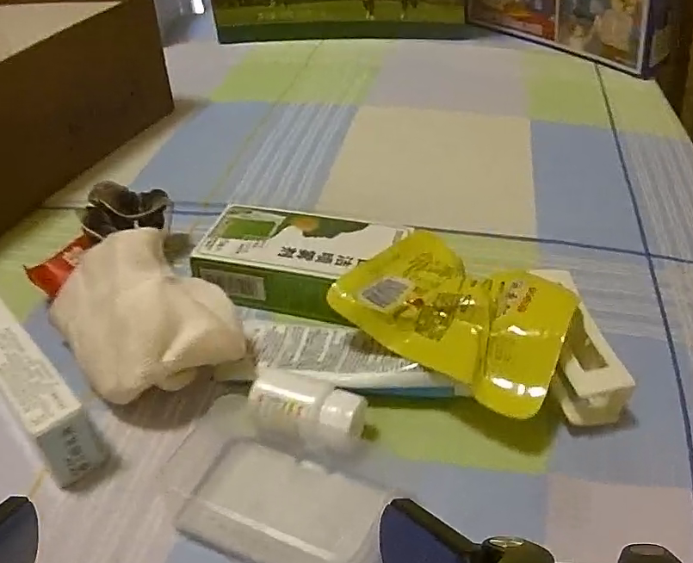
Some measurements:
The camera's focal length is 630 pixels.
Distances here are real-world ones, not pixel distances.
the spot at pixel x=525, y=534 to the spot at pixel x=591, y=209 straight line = 24 cm
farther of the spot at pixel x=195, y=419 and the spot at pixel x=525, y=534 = the spot at pixel x=195, y=419
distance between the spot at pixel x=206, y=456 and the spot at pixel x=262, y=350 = 6 cm
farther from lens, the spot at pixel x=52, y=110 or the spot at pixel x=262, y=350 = the spot at pixel x=52, y=110
